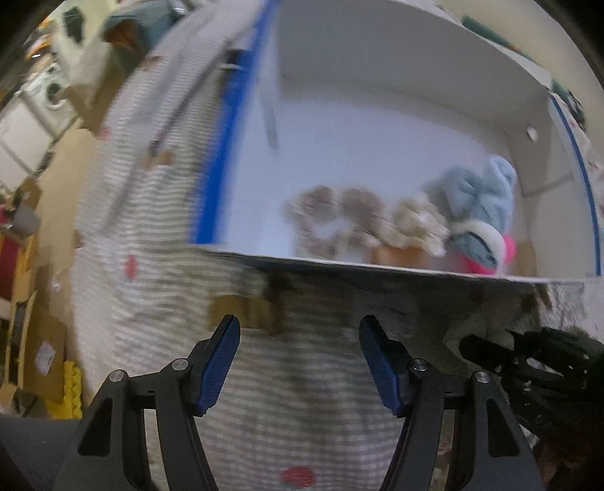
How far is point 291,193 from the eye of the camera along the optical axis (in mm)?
194

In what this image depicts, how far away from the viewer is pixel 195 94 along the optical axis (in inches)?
9.70

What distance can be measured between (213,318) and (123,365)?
97 mm

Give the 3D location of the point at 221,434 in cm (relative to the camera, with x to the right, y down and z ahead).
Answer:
(-5.2, 11.8, 11.5)

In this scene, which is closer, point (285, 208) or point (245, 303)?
point (245, 303)

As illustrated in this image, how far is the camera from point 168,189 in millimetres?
200

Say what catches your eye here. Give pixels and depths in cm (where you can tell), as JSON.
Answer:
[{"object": "box", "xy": [378, 266], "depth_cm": 6.7}, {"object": "washing machine", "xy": [49, 93]}]

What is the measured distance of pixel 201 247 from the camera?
0.232 ft

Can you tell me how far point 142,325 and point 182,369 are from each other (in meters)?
0.129

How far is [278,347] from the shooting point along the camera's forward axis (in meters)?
0.153

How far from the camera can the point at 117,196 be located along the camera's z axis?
195mm

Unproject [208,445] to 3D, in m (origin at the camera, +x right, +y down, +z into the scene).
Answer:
(-0.062, 0.128, 0.110)

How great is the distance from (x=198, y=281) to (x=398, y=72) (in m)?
0.292

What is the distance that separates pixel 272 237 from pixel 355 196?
0.243ft

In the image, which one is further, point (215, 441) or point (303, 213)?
point (303, 213)

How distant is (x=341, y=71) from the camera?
194mm

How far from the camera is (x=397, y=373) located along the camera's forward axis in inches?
2.74
